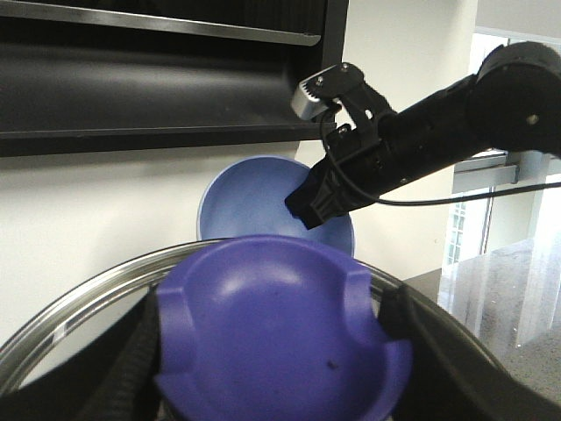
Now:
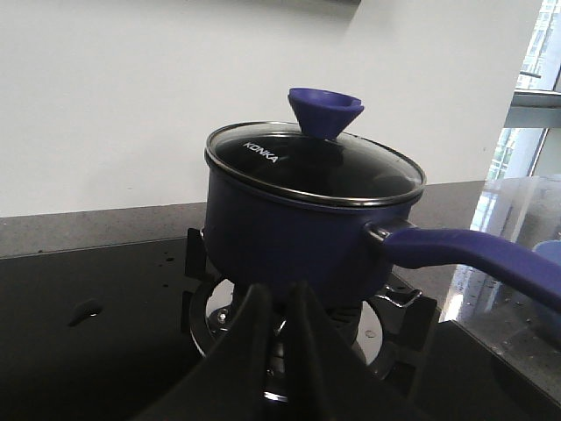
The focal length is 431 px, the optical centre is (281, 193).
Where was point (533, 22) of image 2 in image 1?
hidden
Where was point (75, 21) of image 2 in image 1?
[31, 228]
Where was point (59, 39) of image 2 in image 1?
[16, 248]
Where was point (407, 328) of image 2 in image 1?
out of view
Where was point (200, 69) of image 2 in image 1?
[156, 239]
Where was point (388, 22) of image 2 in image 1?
hidden
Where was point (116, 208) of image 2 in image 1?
hidden
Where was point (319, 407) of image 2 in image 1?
on the gripper
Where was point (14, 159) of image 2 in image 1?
out of view
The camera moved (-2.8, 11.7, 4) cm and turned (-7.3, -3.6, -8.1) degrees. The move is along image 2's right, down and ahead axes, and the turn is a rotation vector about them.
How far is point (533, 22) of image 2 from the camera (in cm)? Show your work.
Match in image 1: hidden, so can't triangulate
Depth ≈ 76.5 cm
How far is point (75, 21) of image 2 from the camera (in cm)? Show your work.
Match in image 1: (31, 228)
Lens distortion: small
Without the rotation = (31, 228) rotated by (7.3, 3.6, 8.1) degrees = (67, 140)
Disparity in y = 140 - 21 = 119 px
Pixels from centre = 140 - 193 = -53 px
Depth = (focal length * move down - pixels from centre * move ahead) / disparity = (431 * 11.7 - (-53) * 4) / 119 = (5042.7 - (-212)) / 119 = 5254.7 / 119 = 44.2 cm
